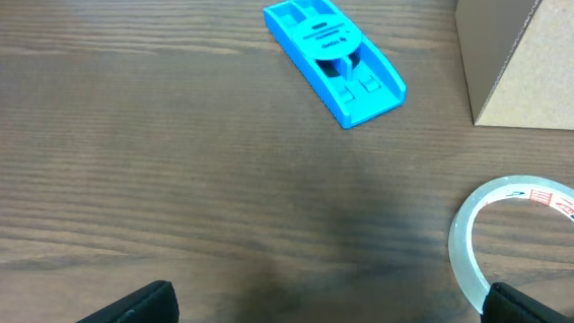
Does the blue eraser at (x=352, y=76) sit sideways between the tape roll at (x=523, y=187) and the image's left edge?
=> yes
Would turning the camera right swing it toward or away from the tape roll at (x=523, y=187)?
=> toward
